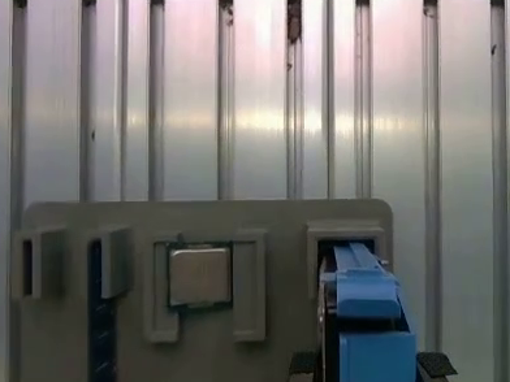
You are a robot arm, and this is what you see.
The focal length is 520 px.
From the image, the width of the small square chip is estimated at 3.2 cm.
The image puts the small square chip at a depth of 27.9 cm.
